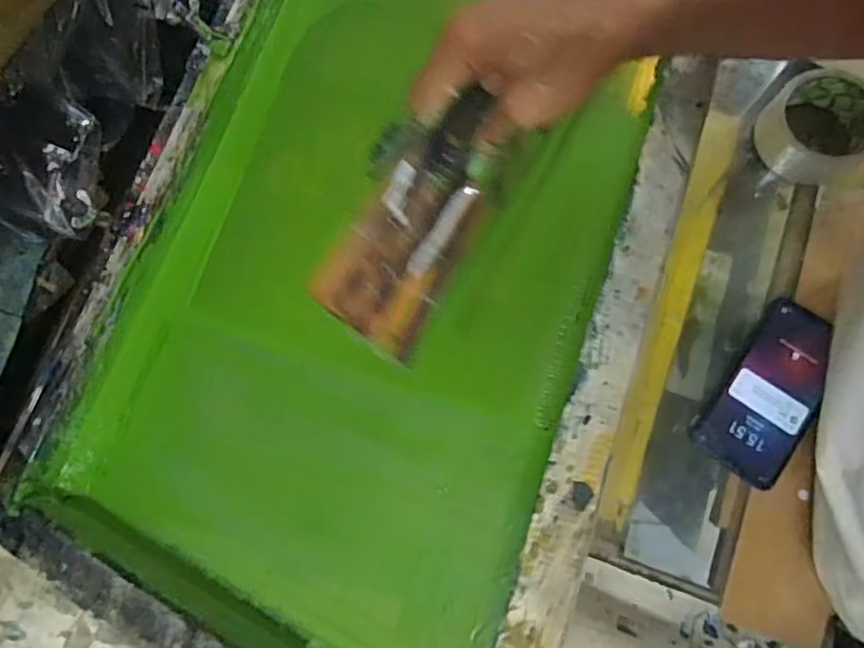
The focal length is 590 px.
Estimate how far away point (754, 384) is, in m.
0.489
